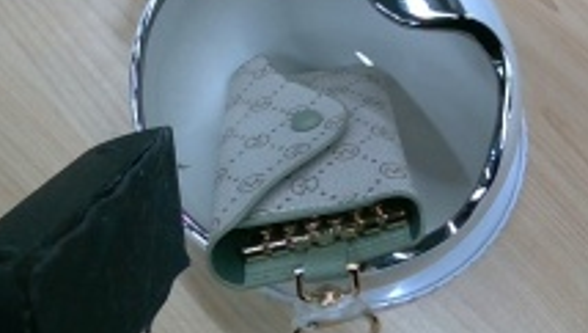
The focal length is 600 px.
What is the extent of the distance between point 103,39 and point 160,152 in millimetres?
233

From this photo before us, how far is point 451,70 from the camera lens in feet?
0.693

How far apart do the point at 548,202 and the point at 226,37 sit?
167 millimetres

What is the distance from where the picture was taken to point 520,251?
0.268 meters

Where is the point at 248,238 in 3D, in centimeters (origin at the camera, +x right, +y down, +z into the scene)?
(-1.2, 2.1, 18.3)

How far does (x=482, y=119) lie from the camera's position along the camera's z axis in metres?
0.188

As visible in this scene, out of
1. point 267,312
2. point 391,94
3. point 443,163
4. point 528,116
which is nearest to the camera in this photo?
point 443,163

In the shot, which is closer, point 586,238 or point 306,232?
point 306,232

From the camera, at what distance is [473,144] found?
193mm

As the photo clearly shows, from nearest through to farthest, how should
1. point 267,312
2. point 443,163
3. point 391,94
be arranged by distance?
1. point 443,163
2. point 391,94
3. point 267,312

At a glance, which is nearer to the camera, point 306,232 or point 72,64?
point 306,232

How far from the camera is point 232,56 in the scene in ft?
0.828

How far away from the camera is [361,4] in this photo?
0.233 m

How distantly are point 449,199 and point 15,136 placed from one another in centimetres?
19.7

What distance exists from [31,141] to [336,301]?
6.89 inches

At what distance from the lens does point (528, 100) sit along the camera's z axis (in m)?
0.290

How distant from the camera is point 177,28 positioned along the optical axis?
221 mm

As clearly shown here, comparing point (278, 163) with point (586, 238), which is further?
point (586, 238)

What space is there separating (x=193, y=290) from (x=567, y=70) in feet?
0.698

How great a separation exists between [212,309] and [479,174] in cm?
13.4

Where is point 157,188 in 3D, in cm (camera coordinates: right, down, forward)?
(-1.8, 0.3, 8.7)

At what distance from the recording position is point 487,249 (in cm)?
26.8

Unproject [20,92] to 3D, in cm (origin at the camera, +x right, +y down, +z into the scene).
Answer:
(-12.2, -3.5, 29.2)
